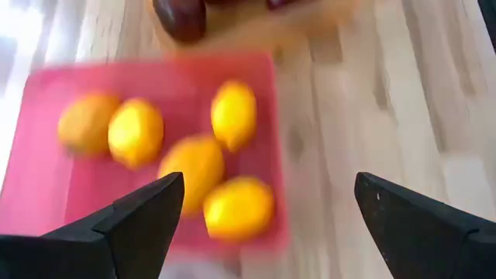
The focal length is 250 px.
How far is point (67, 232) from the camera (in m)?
0.059
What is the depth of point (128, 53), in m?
0.336
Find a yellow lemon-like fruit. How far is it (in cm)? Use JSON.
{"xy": [136, 123], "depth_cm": 25.5}
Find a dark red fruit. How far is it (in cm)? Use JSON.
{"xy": [181, 14], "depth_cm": 27.7}
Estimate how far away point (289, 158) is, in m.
0.285
